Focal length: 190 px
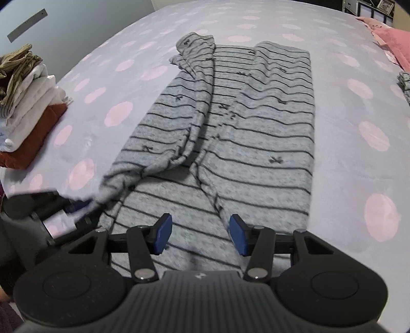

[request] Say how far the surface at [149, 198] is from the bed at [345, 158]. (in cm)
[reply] 28.5 cm.
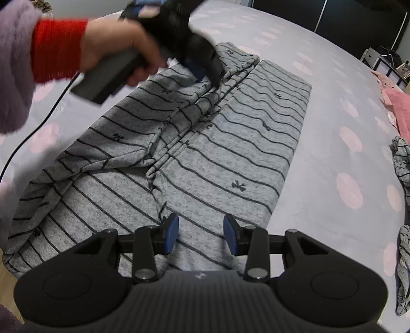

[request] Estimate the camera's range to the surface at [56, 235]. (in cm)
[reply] 17.4 cm.
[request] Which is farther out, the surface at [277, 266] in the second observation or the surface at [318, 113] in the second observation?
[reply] The surface at [318, 113] in the second observation.
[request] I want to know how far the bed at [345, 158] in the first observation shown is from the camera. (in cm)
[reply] 22.2 cm.
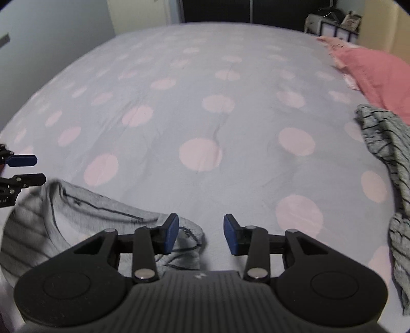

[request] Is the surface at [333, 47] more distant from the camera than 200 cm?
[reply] Nope.
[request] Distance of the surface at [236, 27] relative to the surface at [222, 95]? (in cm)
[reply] 89.6 cm.
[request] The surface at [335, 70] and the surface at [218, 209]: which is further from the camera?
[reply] The surface at [335, 70].
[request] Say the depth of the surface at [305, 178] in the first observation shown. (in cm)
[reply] 20.6 cm.
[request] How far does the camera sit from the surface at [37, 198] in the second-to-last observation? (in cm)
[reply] 18.3 cm.
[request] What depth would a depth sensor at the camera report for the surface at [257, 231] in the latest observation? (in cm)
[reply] 9.1 cm.
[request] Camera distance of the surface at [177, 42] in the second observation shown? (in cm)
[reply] 17.7 cm.
